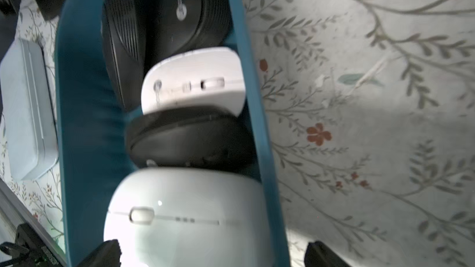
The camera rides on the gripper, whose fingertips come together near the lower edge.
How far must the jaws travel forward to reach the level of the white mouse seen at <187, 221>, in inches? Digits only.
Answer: 0.8
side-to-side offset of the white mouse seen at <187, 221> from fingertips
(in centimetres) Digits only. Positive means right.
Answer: -1.7
